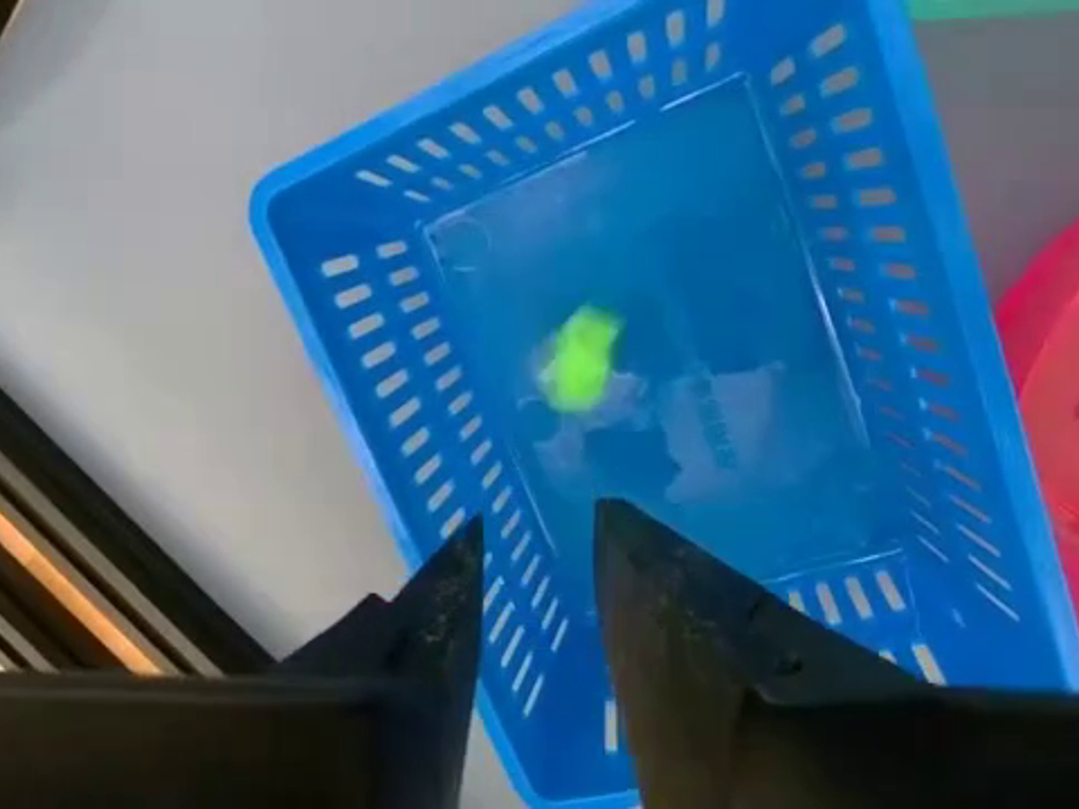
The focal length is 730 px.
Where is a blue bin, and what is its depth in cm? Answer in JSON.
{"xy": [401, 338], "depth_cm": 17.1}
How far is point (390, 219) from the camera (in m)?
0.172
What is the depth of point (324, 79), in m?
0.186
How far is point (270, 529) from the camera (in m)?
0.231
